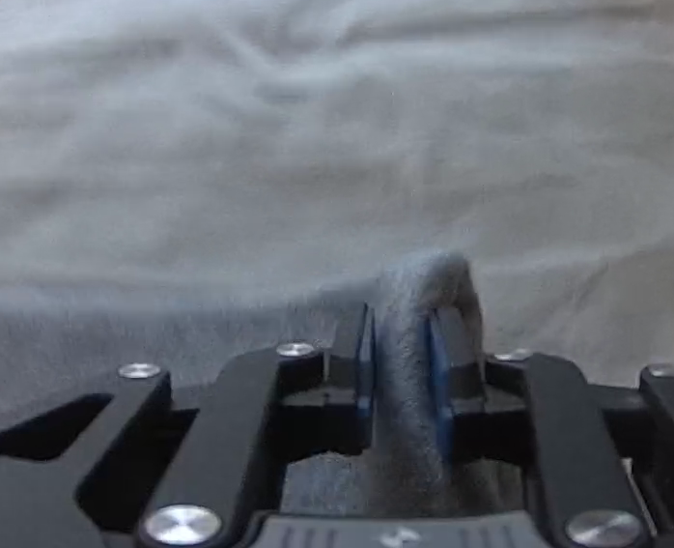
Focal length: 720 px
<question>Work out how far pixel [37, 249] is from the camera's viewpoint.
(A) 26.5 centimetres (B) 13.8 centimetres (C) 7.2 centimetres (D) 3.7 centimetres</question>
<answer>A</answer>
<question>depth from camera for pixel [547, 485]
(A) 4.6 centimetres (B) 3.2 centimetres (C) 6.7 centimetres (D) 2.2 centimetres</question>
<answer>C</answer>
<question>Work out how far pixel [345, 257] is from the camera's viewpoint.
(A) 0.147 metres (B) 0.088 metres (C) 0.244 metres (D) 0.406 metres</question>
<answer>C</answer>
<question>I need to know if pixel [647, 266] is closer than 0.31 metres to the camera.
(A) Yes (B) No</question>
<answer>A</answer>
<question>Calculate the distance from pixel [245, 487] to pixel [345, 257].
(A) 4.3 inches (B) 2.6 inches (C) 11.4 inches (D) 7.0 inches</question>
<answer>D</answer>
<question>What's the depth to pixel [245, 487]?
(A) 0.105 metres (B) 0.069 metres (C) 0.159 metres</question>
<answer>B</answer>
